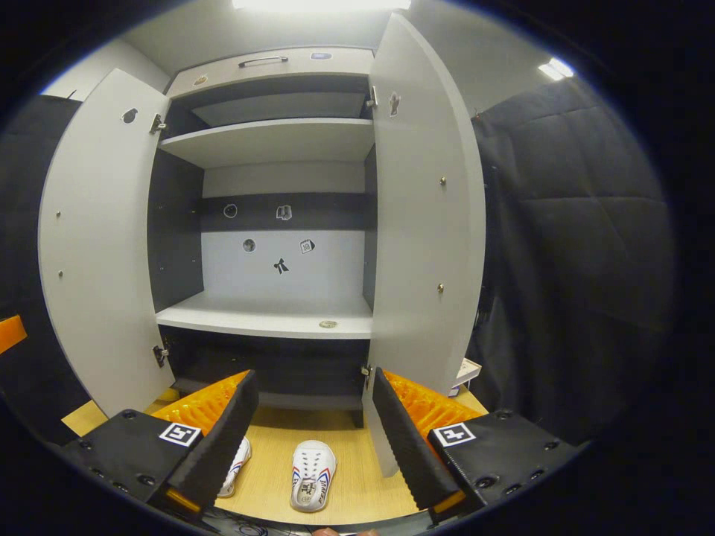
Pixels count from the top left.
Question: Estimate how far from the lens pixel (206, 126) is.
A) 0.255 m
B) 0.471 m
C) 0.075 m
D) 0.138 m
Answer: B

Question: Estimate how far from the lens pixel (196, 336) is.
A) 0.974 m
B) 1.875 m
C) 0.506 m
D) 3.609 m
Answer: C

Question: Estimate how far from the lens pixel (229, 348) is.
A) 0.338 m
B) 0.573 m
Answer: B

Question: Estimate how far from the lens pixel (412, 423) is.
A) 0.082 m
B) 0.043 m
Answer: A

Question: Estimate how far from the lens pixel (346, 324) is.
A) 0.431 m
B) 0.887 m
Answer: A

